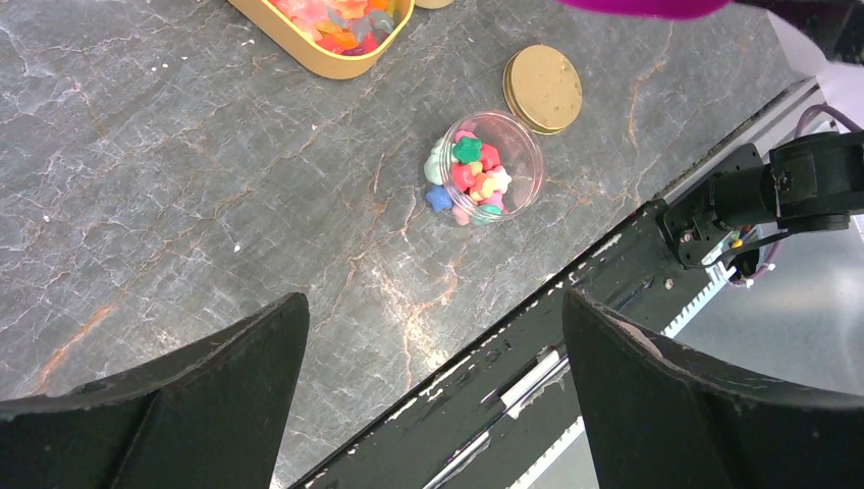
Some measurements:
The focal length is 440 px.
The TCP must translate sideways to align with the gold lid at pixel (541,76), by 100 mm right.
Projected onto the approach axis, the distance from the fingertips to the gold lid at pixel (541,76) comes to 302 mm.
